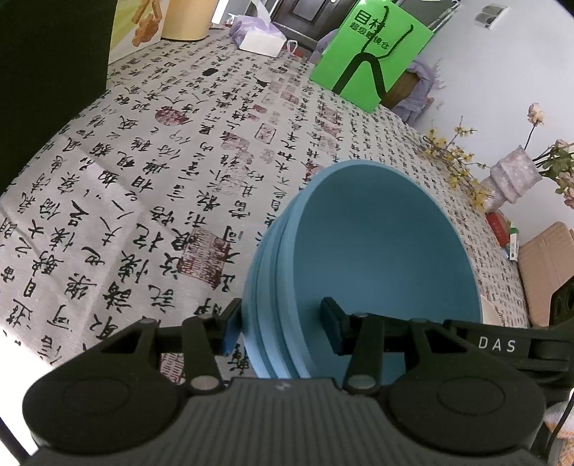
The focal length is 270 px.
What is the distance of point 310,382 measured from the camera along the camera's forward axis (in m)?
0.060

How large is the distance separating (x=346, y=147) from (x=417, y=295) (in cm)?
34.9

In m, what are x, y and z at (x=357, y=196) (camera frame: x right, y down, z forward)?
(0.045, -0.026, 0.159)

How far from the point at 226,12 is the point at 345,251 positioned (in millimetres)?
3116

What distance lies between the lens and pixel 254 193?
12.01 inches

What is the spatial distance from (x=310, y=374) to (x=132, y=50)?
557 mm

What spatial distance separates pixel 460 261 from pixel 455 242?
1.5cm

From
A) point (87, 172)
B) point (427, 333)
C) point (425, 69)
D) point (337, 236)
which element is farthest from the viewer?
point (425, 69)

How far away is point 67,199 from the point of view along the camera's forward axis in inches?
7.81

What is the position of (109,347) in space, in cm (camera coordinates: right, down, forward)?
(-5.8, 3.6, 6.9)

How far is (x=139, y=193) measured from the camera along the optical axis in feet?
0.787

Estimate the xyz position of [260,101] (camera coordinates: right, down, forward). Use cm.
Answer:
(-4.2, -23.5, 41.8)

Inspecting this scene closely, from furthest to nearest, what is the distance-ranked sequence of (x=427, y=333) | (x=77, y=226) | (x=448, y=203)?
(x=448, y=203) → (x=77, y=226) → (x=427, y=333)

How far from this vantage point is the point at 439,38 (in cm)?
197.8

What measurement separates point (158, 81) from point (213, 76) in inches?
4.19

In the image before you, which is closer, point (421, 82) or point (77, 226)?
point (77, 226)

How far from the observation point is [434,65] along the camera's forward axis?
195.1 centimetres

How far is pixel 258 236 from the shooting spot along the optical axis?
0.913 feet

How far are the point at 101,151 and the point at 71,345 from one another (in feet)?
0.682

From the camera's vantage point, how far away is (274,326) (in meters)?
0.090

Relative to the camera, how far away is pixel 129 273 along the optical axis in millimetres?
200

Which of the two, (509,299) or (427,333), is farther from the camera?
(509,299)
